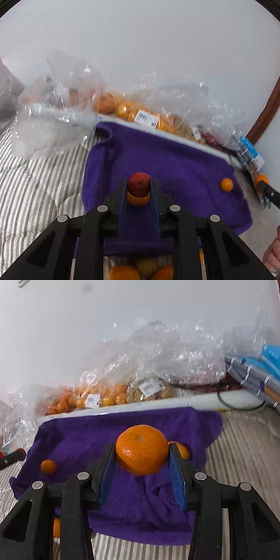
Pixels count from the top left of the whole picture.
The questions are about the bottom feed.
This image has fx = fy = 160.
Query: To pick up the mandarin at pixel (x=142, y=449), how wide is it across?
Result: 39 millimeters.
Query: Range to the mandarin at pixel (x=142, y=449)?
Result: 103 millimeters.
